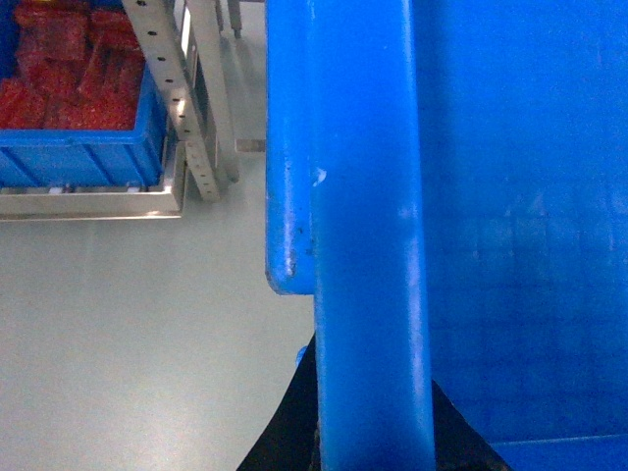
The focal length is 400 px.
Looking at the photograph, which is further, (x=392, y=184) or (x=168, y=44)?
(x=168, y=44)

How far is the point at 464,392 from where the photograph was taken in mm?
216

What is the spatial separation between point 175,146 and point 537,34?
0.712 m

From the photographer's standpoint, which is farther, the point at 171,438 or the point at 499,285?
the point at 171,438

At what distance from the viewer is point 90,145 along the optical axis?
685 millimetres

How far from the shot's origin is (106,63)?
31.79 inches

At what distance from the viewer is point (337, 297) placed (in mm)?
60

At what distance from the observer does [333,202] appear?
60 millimetres

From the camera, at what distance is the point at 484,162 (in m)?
0.229

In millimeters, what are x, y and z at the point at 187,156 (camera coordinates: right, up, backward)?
(-284, 186, -832)

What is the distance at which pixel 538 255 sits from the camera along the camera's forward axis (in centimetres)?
22.8

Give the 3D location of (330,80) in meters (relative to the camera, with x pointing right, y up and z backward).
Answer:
(0.001, 0.025, -0.061)

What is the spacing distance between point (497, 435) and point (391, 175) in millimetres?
212

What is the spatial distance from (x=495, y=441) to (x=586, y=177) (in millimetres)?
162

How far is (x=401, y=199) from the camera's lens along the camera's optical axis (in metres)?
0.060

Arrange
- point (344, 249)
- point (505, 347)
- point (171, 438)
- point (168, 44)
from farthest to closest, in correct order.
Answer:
point (171, 438) → point (168, 44) → point (505, 347) → point (344, 249)

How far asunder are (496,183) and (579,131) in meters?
0.064

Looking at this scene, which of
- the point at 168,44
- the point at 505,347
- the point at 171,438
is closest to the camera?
the point at 505,347

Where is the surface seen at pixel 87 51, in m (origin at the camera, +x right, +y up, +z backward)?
(-0.482, 0.397, -0.808)

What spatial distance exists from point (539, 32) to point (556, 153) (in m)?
0.076

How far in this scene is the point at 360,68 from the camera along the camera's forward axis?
0.200 ft

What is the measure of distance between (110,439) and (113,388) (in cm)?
15.9

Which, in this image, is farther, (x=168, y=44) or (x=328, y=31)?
(x=168, y=44)
